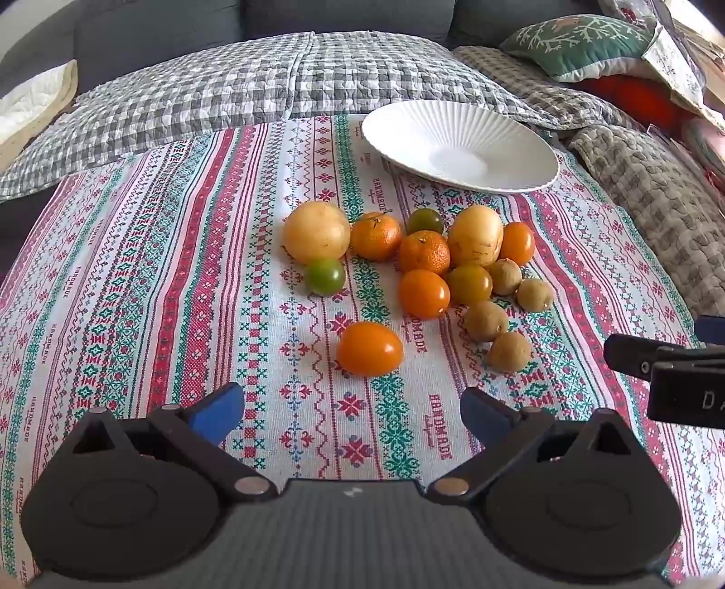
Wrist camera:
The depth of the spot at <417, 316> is 8.5 in.
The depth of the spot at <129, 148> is 14.8 in.
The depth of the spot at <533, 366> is 7.8 in.
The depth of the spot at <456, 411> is 7.3 in.
